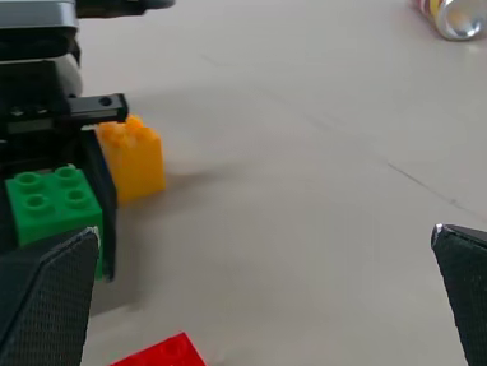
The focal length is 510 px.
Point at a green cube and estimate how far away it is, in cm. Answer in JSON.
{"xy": [55, 202], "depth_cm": 20.0}
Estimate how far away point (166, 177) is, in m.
0.323
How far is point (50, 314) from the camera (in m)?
0.075
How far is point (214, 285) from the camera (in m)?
0.249
